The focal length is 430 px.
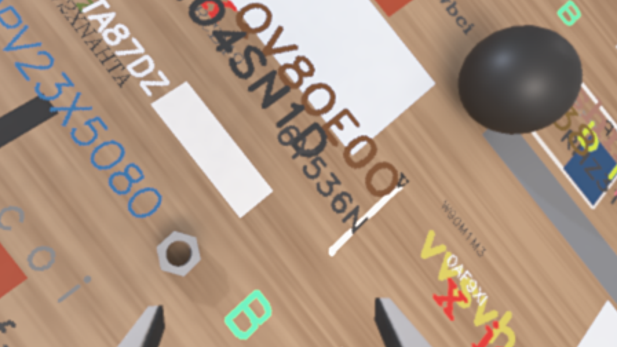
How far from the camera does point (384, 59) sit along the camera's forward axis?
0.287 m

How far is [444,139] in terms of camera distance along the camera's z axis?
29.1 centimetres

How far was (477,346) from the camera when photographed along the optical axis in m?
0.269

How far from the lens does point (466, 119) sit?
30.1cm

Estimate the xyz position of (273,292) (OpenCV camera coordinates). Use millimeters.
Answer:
(-19, 63, 230)

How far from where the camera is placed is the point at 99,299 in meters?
0.199

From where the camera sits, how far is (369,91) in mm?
278

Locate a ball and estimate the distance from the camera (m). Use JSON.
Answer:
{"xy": [519, 79], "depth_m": 0.247}

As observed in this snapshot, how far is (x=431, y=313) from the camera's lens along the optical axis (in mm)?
262

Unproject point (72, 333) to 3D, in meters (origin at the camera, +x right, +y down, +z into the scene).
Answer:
(-0.109, 0.074, 0.192)

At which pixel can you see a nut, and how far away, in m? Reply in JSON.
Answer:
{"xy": [192, 259], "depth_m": 0.208}

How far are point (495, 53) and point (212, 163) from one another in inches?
6.84

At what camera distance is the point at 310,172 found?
252 millimetres
